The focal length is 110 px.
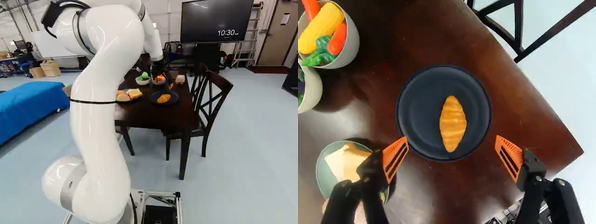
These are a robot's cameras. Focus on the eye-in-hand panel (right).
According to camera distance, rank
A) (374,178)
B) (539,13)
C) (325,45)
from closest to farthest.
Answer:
(374,178) < (325,45) < (539,13)

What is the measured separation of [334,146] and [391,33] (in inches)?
14.84

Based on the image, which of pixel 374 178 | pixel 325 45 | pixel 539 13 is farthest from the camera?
pixel 539 13

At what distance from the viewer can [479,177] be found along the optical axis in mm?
321

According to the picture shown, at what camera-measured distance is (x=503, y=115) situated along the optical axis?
0.992 feet

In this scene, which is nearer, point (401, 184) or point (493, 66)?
point (493, 66)

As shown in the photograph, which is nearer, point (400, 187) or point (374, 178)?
point (374, 178)

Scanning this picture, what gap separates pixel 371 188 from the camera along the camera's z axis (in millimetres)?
96

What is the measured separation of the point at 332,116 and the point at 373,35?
27.9 centimetres

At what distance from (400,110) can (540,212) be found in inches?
32.59

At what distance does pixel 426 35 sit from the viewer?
11.86 inches

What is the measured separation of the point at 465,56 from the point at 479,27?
82 mm

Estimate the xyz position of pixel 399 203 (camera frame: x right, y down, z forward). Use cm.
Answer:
(-16.3, 27.3, 34.8)

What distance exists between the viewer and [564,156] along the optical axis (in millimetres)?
298

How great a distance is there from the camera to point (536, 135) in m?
0.300

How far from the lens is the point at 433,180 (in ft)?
1.092

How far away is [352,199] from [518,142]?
34.6cm

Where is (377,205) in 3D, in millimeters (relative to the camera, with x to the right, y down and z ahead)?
(-57, 69, 85)

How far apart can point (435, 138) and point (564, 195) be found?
0.268 meters

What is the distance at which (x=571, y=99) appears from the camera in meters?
0.957

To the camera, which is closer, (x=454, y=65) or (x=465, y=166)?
(x=454, y=65)

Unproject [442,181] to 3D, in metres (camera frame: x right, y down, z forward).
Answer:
(-0.027, 0.193, 0.331)

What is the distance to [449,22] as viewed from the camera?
29.3cm
